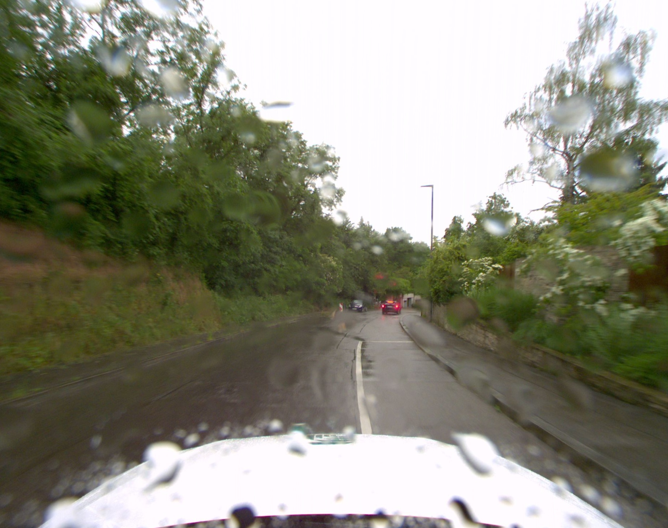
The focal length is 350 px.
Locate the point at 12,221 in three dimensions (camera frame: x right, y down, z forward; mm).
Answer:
(-7604, -966, 8032)

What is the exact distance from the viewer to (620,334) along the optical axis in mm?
5751

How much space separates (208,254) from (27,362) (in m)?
11.5

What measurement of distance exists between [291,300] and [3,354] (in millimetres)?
21626

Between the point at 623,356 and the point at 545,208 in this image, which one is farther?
the point at 545,208

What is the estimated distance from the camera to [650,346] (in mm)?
5269

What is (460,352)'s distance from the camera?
9.35 m

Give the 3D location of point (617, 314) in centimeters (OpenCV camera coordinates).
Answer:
(466, 85, 595)

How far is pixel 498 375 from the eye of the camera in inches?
248

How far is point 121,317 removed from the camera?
963 centimetres

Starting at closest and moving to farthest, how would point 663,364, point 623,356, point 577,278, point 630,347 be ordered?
point 663,364
point 623,356
point 630,347
point 577,278

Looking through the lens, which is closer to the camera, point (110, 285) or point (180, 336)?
point (110, 285)

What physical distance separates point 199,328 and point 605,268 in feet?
44.5

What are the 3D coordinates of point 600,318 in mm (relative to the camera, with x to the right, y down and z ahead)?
(5068, 1062, 6869)

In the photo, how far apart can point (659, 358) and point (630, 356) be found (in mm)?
332

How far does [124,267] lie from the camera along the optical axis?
11586 mm

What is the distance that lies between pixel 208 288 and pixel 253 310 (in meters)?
2.81

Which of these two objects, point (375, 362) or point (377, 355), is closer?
point (375, 362)

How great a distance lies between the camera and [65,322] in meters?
7.79

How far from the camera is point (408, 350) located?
10.4 metres

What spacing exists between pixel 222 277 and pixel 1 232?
36.8ft

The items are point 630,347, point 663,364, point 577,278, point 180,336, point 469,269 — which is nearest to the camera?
point 663,364

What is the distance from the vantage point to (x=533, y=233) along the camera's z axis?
1963cm
